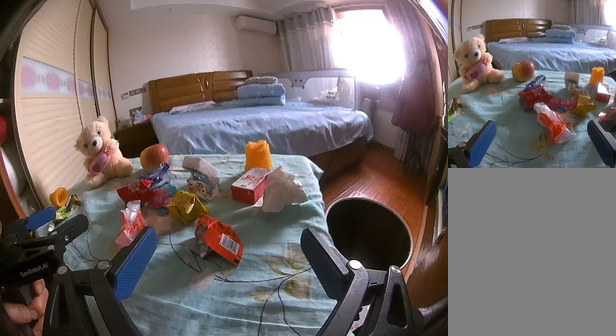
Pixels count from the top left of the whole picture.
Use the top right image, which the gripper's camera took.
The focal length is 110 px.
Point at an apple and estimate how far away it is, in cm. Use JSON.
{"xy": [522, 70], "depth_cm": 37.8}
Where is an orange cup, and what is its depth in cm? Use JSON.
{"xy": [597, 75], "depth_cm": 38.2}
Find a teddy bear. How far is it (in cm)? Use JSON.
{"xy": [476, 61], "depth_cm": 32.0}
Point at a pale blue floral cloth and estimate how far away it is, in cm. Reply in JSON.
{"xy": [522, 166], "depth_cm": 15.7}
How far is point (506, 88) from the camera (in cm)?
37.3
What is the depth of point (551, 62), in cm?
62.0
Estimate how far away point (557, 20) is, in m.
2.90
